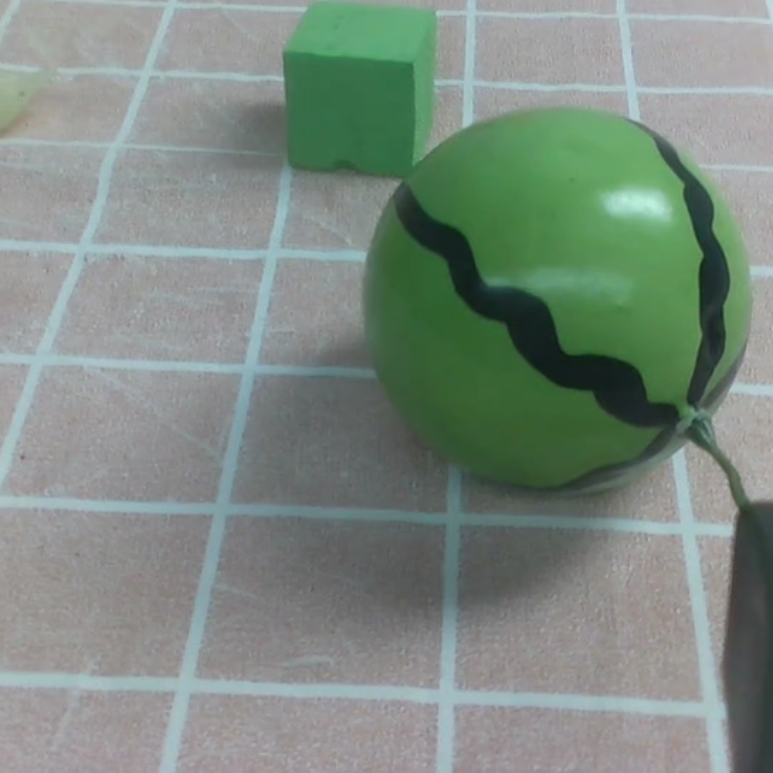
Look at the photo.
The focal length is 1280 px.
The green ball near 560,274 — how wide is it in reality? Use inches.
About 2.8 inches.
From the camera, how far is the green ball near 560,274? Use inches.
About 8.9 inches.
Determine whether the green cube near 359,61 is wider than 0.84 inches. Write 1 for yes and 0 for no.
1
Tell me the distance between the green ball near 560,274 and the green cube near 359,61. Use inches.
About 4.7 inches.
